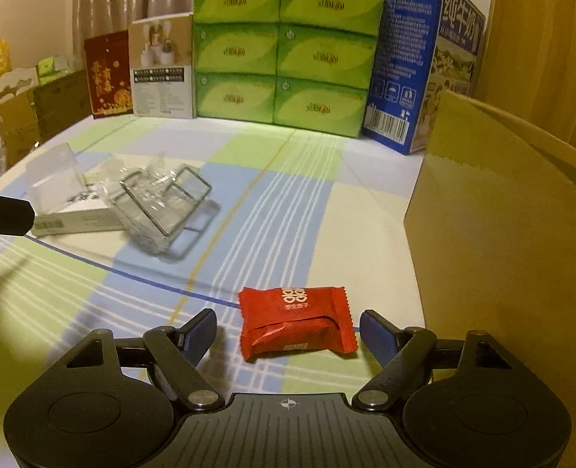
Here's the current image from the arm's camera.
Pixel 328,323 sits 5.8in from the camera.
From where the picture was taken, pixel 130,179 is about 7.1in away.
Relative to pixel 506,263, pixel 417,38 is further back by 7.3in.
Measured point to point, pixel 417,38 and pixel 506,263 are 12.9in apart.
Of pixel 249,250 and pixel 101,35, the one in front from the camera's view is pixel 249,250.
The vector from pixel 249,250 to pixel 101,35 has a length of 18.1in.
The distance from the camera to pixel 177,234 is 8.0in.
